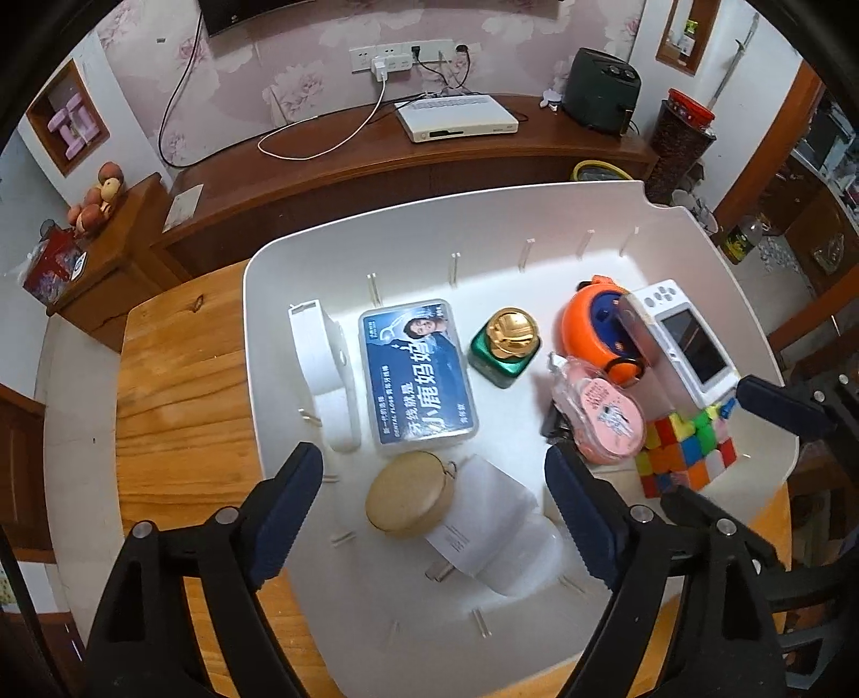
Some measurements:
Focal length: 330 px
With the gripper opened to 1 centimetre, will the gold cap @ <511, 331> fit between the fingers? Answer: No
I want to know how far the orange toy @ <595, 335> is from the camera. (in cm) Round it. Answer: Roughly 19 centimetres
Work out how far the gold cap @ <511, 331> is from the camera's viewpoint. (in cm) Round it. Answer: Roughly 18 centimetres
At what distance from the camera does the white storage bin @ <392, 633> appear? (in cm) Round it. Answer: Roughly 14 centimetres
